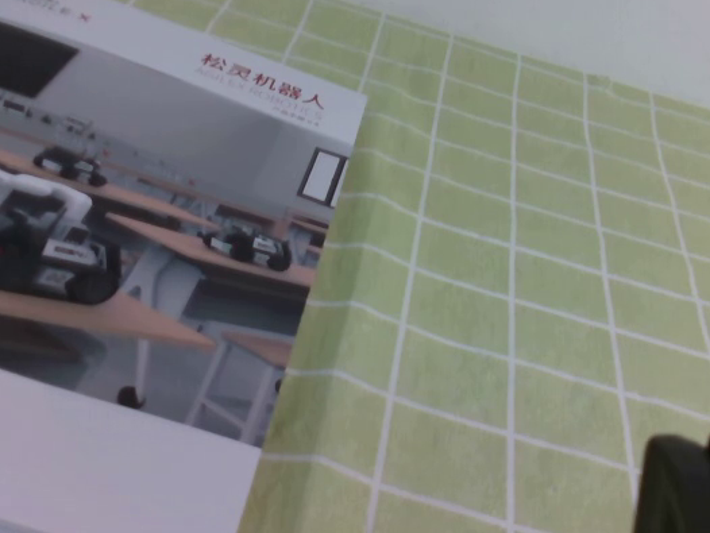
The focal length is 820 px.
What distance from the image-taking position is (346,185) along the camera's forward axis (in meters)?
0.413

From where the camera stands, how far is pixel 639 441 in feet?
1.136

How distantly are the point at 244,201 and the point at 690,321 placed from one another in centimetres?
23.4

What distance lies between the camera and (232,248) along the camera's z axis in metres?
0.334

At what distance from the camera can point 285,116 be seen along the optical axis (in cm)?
42.0

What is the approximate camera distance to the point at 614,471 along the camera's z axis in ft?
1.083

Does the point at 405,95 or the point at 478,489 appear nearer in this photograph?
the point at 478,489

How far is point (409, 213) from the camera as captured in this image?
413mm

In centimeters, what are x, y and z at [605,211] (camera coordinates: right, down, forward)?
(14.3, -3.2, 46.6)

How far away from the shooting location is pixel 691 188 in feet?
1.677

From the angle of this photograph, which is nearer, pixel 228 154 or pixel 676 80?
pixel 228 154

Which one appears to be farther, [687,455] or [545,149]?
[545,149]

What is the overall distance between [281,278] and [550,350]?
130 millimetres

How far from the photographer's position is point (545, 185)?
0.467 meters

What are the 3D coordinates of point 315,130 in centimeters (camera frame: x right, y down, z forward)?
(-2.0, -7.0, 42.0)

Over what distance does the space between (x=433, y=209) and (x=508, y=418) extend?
0.129m

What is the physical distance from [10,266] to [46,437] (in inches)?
2.85
